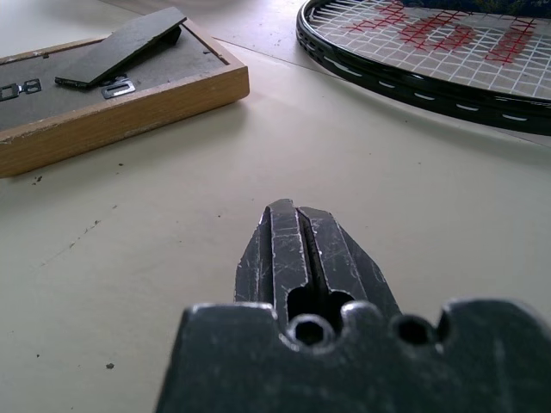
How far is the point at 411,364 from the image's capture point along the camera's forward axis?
5.3 cm

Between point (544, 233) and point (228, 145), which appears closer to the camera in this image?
point (544, 233)

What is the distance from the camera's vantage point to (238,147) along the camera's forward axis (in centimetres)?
19.0

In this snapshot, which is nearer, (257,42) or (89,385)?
(89,385)

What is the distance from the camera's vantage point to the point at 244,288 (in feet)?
0.226

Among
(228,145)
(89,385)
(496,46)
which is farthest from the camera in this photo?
(496,46)

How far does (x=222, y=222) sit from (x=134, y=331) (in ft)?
0.186

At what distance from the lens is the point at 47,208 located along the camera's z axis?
164 mm

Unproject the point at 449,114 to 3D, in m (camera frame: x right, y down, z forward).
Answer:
(0.106, -0.054, 0.199)

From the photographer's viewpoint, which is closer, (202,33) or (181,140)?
(181,140)

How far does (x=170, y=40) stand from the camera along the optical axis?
25.3 centimetres

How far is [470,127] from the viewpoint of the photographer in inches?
7.66

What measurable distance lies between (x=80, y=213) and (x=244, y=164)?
0.083 meters

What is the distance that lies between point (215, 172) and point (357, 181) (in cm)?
7.2

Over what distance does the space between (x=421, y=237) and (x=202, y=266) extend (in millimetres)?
91

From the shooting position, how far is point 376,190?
16.2 centimetres

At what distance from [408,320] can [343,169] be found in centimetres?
11.9

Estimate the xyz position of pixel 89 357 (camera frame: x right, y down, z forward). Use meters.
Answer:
(-0.062, 0.051, 0.114)

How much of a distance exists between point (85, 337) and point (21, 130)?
4.66 inches

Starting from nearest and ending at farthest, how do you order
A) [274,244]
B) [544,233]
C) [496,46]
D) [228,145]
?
[274,244]
[544,233]
[228,145]
[496,46]

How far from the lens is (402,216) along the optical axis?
15.0 cm

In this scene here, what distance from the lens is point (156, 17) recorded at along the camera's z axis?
10.11 inches

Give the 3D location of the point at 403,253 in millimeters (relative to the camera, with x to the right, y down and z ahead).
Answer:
(53, 19, 136)
